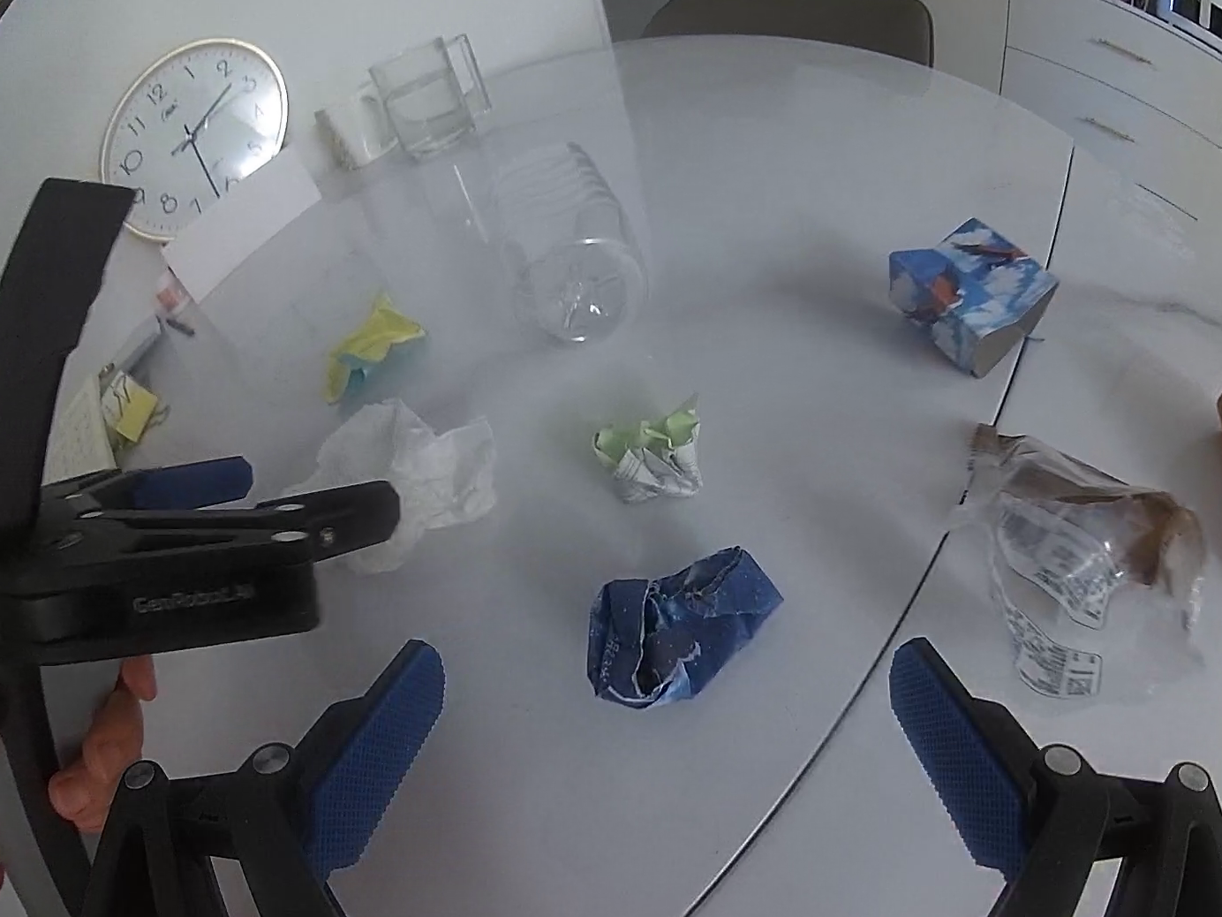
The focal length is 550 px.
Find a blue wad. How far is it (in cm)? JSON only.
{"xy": [679, 626], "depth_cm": 13.3}
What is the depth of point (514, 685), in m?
0.161
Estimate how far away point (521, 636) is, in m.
0.169
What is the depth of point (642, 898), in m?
0.122
